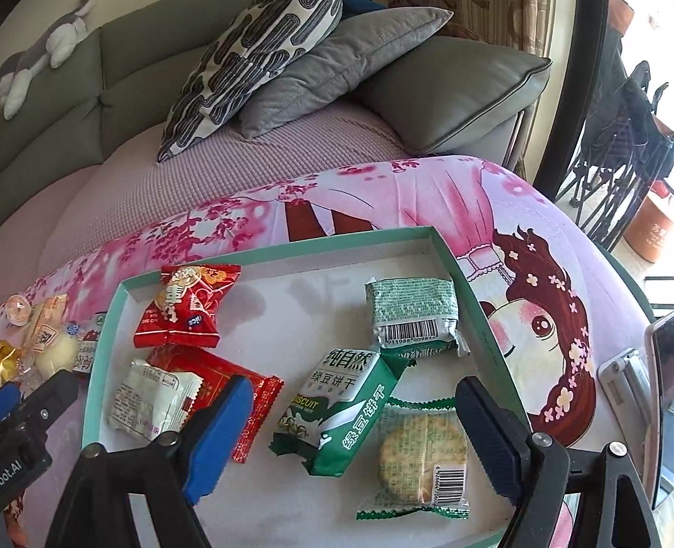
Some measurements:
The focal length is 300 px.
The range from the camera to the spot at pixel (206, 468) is 0.07 meters.
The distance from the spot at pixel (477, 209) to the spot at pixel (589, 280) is 0.15 meters.
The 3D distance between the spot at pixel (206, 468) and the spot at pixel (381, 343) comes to 0.13 meters.
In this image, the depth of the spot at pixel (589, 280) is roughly 0.22 meters.
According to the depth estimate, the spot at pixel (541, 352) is 0.18 meters from the camera.
